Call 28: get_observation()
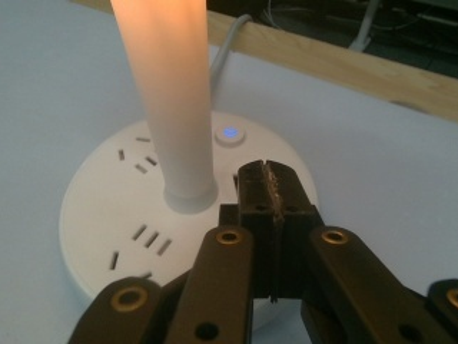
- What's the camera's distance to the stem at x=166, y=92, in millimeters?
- 87 mm
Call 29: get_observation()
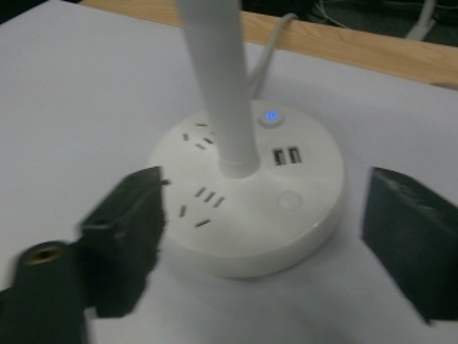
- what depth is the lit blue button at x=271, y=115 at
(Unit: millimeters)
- 196 mm
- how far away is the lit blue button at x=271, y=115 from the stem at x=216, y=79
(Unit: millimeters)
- 79 mm
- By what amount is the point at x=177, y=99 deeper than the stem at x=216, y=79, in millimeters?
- 151 mm
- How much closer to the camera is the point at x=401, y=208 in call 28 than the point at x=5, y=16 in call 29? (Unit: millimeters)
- 307 mm
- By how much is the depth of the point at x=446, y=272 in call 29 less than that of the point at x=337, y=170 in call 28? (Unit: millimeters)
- 122 mm
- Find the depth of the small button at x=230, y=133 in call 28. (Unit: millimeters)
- 161 mm
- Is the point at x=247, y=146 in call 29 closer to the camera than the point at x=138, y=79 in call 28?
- no
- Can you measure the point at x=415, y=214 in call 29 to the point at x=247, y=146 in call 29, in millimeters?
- 93 mm
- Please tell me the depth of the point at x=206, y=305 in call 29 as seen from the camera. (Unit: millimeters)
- 159 mm
